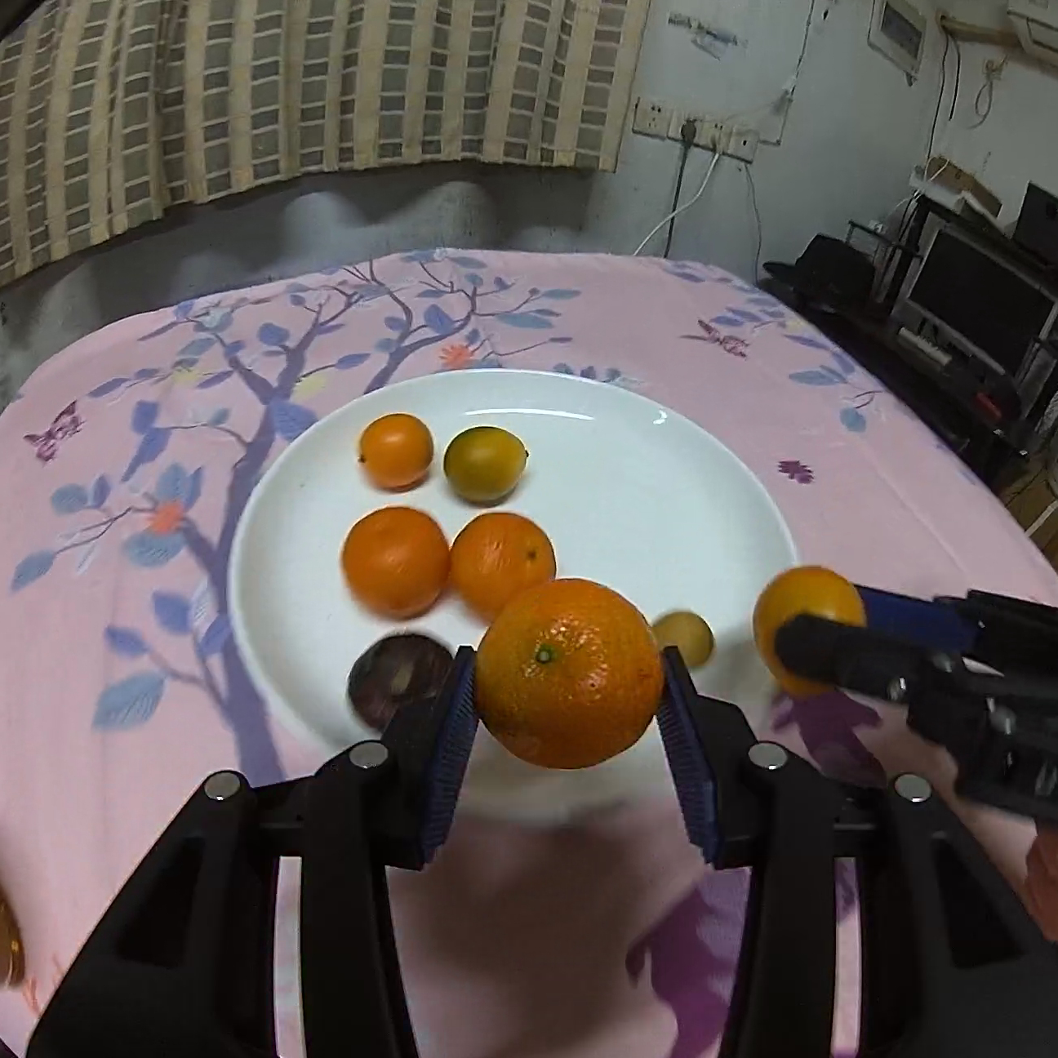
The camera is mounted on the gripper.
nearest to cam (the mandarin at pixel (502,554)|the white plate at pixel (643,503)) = mandarin
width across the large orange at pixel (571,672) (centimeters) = 4.1
